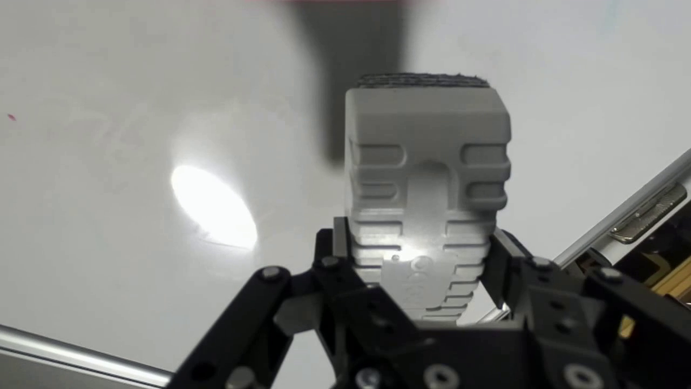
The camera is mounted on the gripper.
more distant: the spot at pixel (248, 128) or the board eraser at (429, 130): the spot at pixel (248, 128)
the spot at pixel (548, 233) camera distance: 39cm
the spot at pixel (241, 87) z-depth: 23cm
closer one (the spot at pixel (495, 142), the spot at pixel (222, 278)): the spot at pixel (495, 142)
